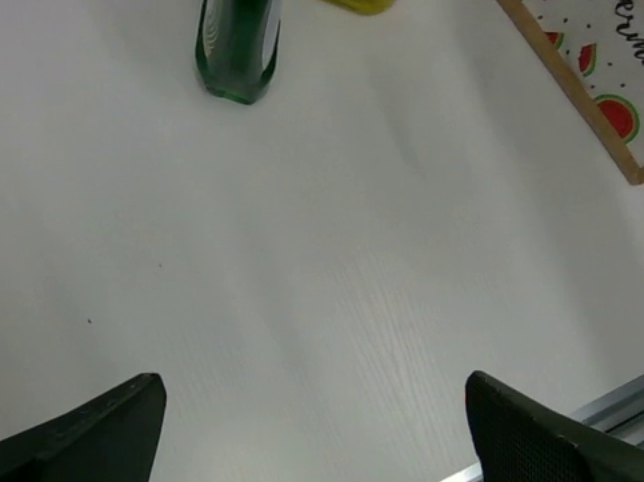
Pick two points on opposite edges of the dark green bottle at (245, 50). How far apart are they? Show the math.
Real size: about 5.4 cm
Edge pixels: (196, 47), (276, 52)
Apparent size = sqrt((276 - 196)^2 + (52 - 47)^2) = 80 px
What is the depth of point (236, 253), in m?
0.37
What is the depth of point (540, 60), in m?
0.44
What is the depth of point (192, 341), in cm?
36.1
